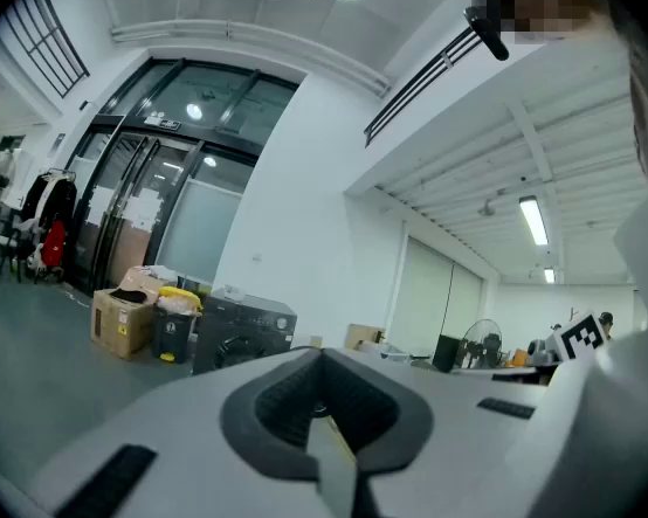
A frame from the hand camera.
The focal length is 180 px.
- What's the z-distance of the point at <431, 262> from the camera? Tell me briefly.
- That's 3.14 m.
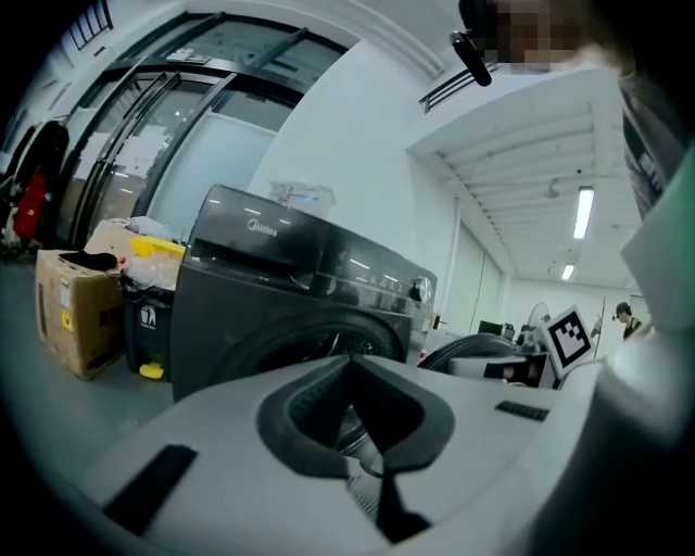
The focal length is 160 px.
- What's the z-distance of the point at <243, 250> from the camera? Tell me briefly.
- That's 0.21 m.
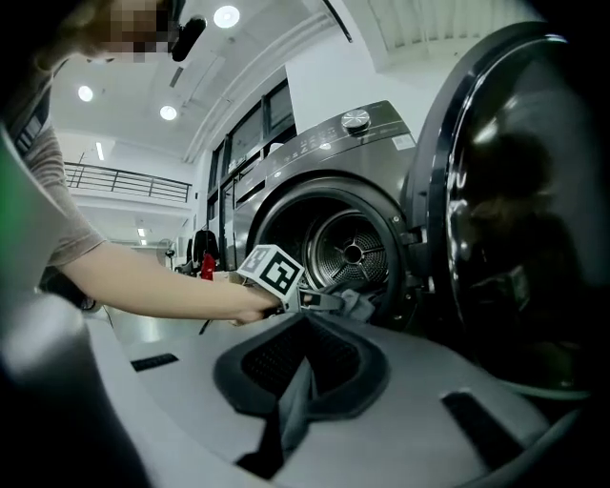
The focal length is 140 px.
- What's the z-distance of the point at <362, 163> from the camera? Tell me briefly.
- That's 0.26 m.
